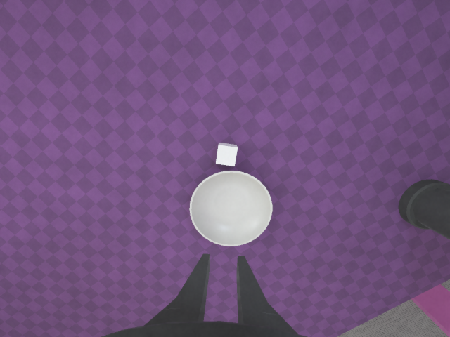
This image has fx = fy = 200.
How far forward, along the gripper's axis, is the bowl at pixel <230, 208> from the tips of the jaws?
The forward distance from the fingertips along the tool axis to the bowl at pixel <230, 208> is 25.0 cm.
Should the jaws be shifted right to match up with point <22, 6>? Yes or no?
No
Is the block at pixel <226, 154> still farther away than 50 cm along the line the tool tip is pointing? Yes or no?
No
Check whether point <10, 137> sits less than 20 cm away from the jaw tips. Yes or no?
No
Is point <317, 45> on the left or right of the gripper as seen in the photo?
The side of the gripper that point <317, 45> is on is the right.
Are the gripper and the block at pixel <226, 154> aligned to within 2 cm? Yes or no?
Yes
